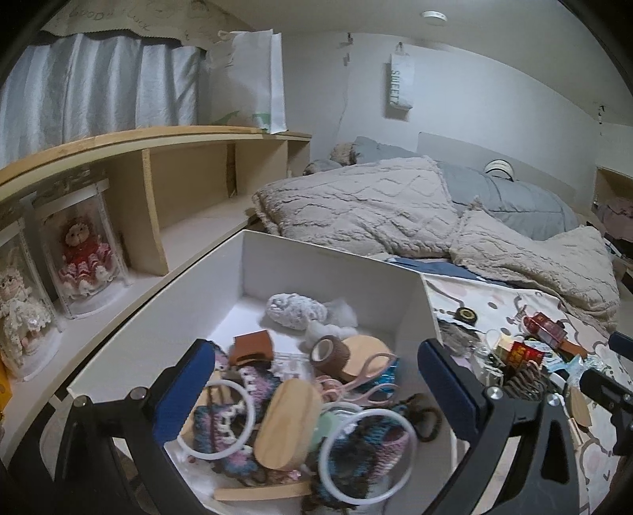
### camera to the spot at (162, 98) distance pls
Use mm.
roughly 522 mm

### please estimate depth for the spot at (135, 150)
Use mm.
roughly 278 mm

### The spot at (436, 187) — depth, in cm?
roughly 72.8 cm

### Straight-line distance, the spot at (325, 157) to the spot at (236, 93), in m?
roughly 0.675 m

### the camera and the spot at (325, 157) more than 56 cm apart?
yes

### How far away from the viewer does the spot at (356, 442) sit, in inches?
roughly 5.7 in

